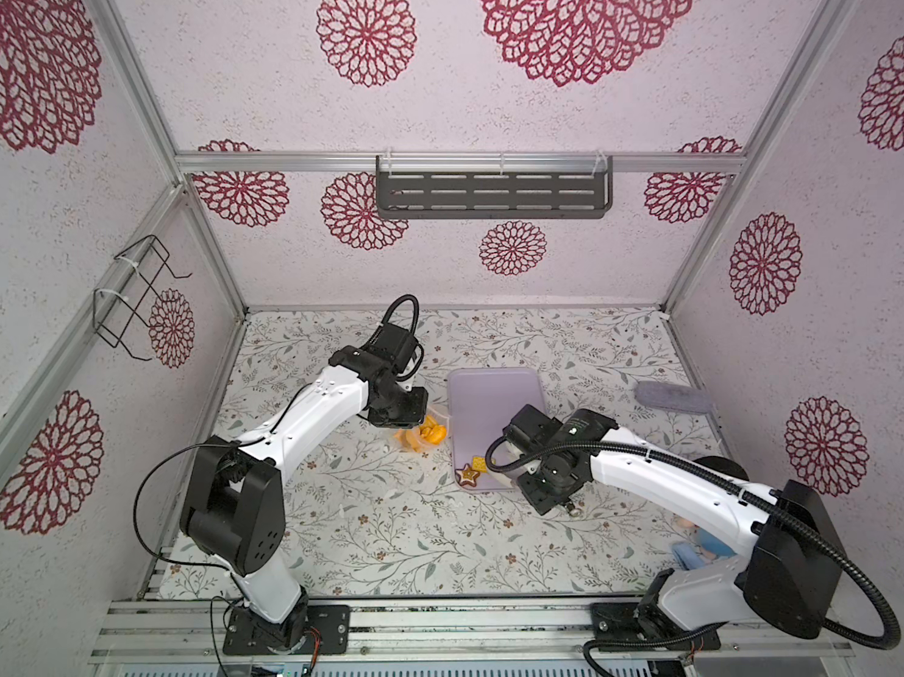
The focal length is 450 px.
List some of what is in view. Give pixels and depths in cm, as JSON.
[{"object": "grey fabric glasses case", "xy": [666, 396], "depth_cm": 102.0}]
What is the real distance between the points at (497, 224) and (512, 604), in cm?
81.1
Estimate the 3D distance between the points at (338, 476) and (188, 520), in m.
0.467
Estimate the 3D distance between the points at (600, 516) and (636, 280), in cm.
65.7
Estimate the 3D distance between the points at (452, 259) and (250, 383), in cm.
58.9
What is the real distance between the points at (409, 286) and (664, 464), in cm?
86.0
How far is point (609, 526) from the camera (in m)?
0.868
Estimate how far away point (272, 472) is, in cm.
45.4
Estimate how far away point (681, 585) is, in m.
0.615
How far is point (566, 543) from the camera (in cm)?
85.3
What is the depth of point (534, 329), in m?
1.194
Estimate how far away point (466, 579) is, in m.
0.809
